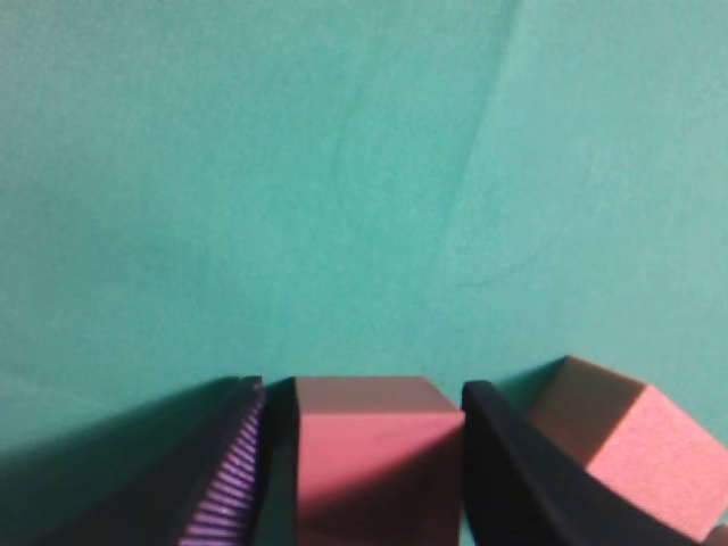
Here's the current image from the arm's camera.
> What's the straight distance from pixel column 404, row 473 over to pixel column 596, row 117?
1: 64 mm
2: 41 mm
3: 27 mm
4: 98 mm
4: 98 mm
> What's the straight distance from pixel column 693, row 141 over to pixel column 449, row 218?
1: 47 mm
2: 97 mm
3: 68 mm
3: 68 mm
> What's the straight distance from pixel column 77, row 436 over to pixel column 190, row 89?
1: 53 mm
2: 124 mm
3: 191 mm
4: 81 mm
4: 81 mm
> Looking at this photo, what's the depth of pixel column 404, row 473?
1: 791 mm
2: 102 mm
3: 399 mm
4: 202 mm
2: 102 mm
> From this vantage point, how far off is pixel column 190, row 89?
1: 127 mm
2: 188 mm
1: 127 mm
